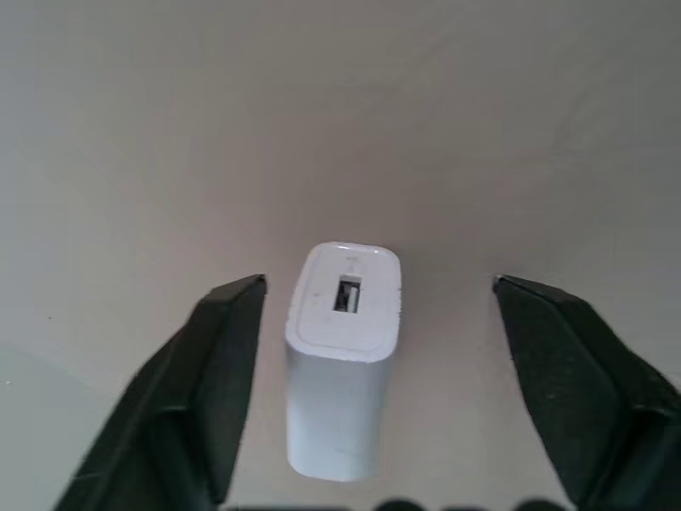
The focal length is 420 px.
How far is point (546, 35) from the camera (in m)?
0.07
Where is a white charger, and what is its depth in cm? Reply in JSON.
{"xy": [341, 363], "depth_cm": 8.5}
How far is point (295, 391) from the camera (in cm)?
9.2
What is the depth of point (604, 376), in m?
0.07
